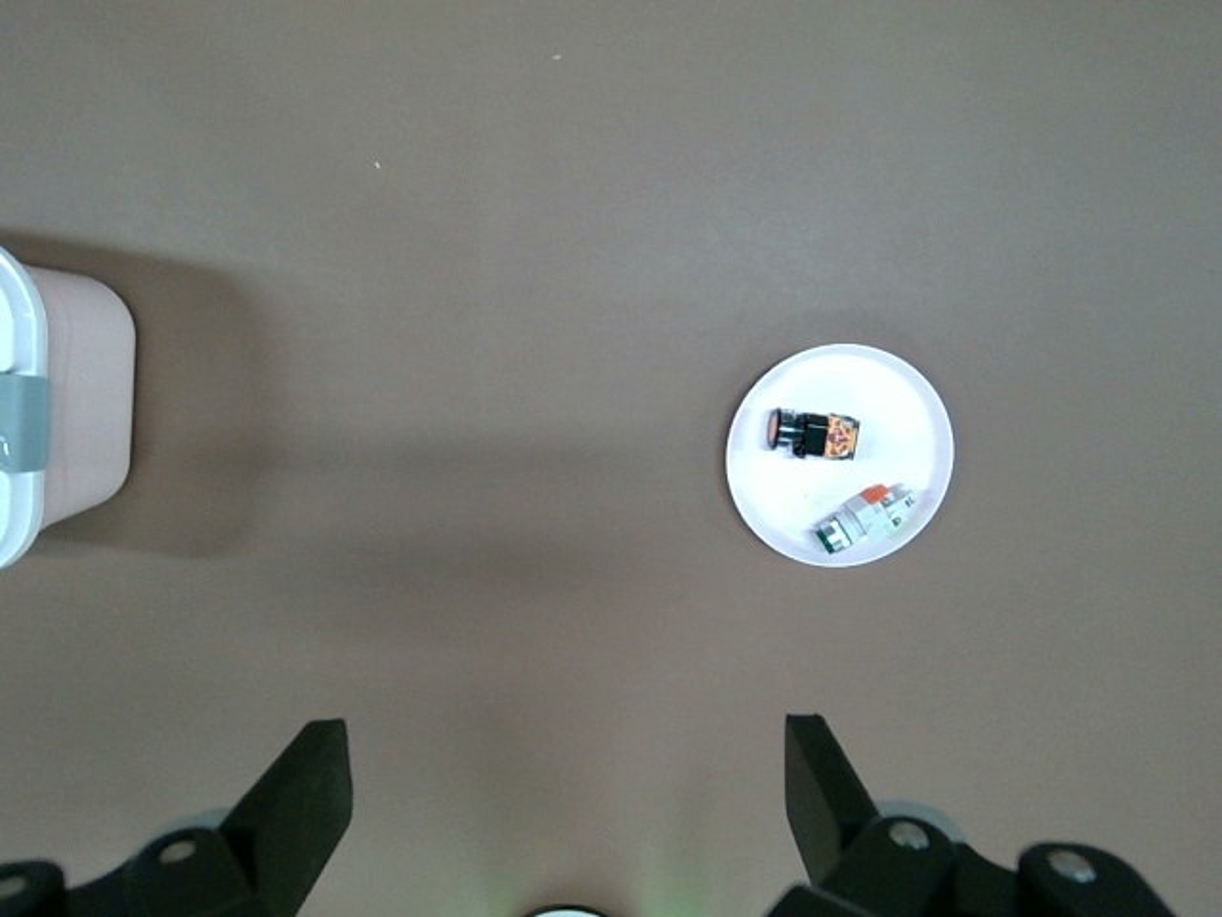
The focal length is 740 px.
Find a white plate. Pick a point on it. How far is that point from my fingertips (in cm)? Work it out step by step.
Where the fingertips would meet: pixel (566, 730), depth ≈ 16.4 cm
White plate: pixel (783, 495), depth ≈ 62.3 cm
Forward = object depth - fingertip depth = 62.3 - 16.4 = 45.9 cm
Right of the fingertips ≈ 15.2 cm
Down from the fingertips ≈ -3.1 cm
Distance = √(forward² + right² + down²) = √(45.9² + 15.2² + (-3.1)²) = 48.5 cm
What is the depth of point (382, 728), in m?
0.679
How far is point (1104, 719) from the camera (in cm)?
64.6
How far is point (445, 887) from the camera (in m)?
0.702
